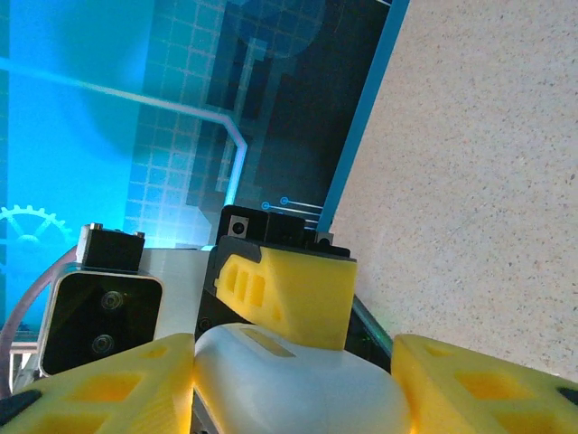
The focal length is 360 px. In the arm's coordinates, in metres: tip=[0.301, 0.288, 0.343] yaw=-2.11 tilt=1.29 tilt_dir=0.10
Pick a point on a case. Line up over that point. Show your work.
Case: at (298, 389)
Spot straight below the gripper: (295, 352)
Offset right in the image ≈ 0.017 m
Offset up in the image ≈ -0.009 m
Image right, in the arm's axes = (cos(yaw), sin(yaw)) = (cos(-2.11), sin(-2.11)) = (-0.513, -0.858)
Image up, in the arm's axes = (-sin(yaw), cos(yaw)) = (0.858, -0.513)
Move = offset right · image right + offset up · image up = 0.017 · (-0.513, -0.858) + (-0.009) · (0.858, -0.513) = (-0.016, -0.010) m
New position = tip + move = (0.301, 0.288) + (-0.016, -0.010) = (0.285, 0.278) m
Distance to move = √((-0.016)² + (-0.010)²) = 0.019 m
Lined up before moving (within 0.02 m)? 0.019 < 0.02, so yes
